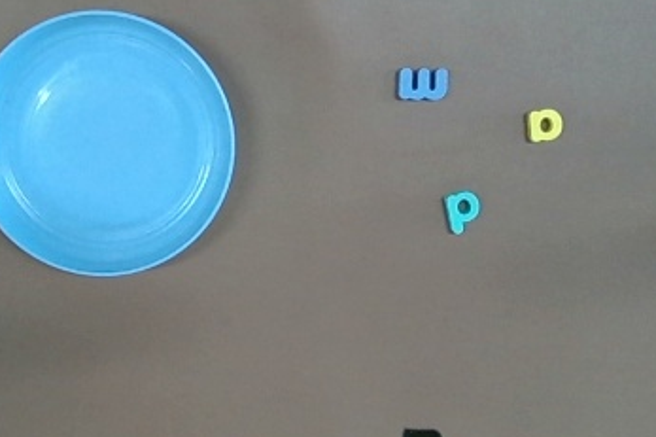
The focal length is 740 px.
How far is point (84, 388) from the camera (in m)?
0.59
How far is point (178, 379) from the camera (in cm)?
59.2
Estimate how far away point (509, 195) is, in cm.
57.7
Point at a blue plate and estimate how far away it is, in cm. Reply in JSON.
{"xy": [101, 122], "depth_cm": 55.9}
